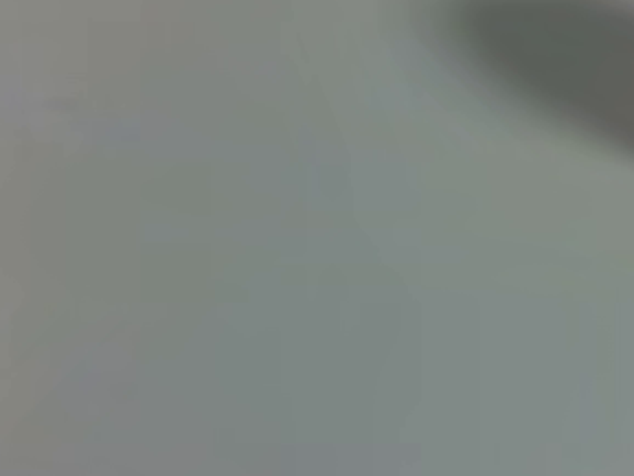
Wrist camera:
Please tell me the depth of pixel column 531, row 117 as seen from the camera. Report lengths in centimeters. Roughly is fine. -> 43
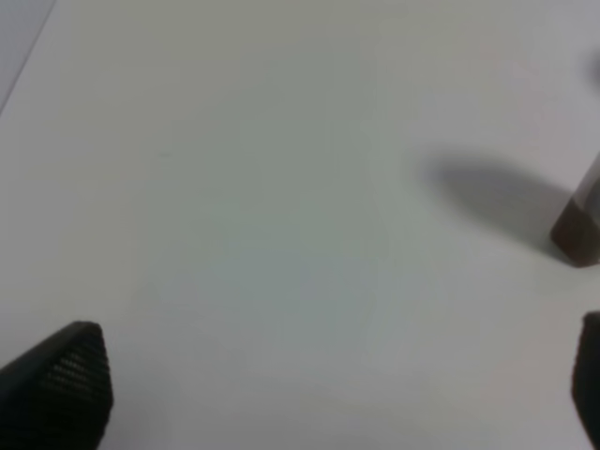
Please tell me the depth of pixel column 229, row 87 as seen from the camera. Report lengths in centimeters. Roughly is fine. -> 50
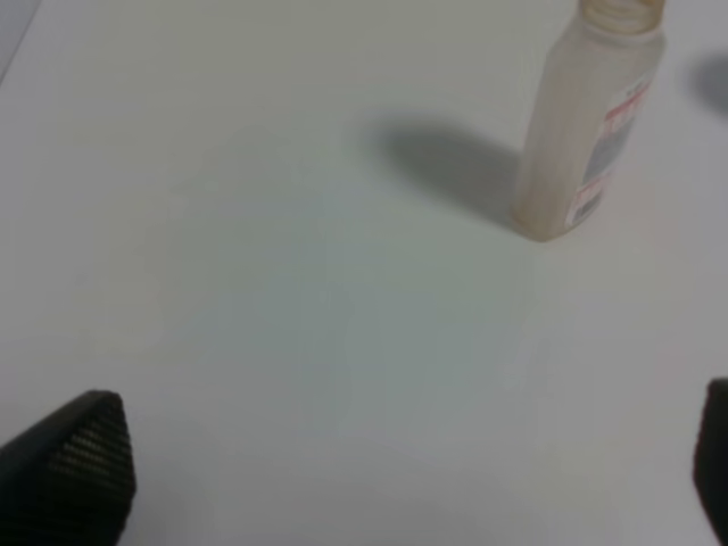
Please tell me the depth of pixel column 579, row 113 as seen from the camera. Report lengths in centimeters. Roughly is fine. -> 34
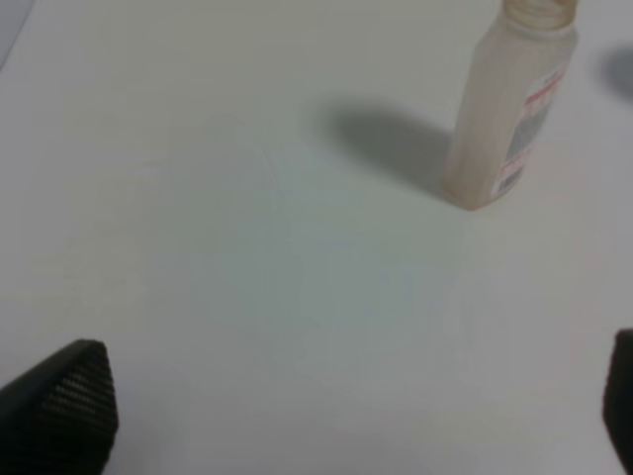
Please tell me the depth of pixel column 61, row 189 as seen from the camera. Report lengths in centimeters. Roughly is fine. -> 42
